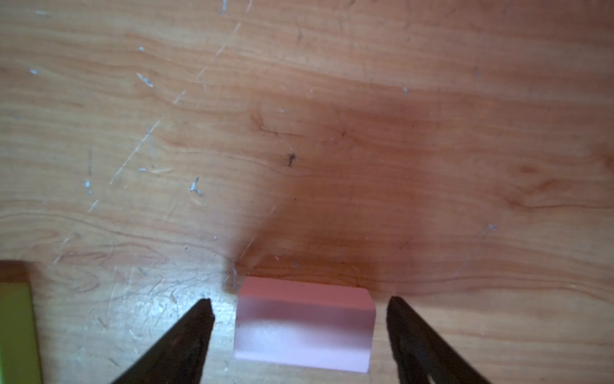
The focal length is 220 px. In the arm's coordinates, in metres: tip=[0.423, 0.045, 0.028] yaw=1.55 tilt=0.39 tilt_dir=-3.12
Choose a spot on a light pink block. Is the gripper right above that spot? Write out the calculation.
Light pink block: pixel (303, 328)
Spot straight below the gripper: (302, 311)
Error right in the image ≈ 0.001 m
Error up in the image ≈ -0.001 m
Image right, in the arm's axes = (cos(yaw), sin(yaw)) = (cos(1.55), sin(1.55)) = (0.021, 1.000)
Image up, in the arm's axes = (-sin(yaw), cos(yaw)) = (-1.000, 0.021)
Move = error right × image right + error up × image up = 0.001 × (0.021, 1.000) + (-0.001) × (-1.000, 0.021) = (0.001, 0.001) m
Target = tip + move = (0.423, 0.045) + (0.001, 0.001) = (0.424, 0.046) m
Length of the move = √(0.001² + 0.001²) = 0.001 m
Lined up (within 0.02 m)? 0.001 < 0.02, so yes
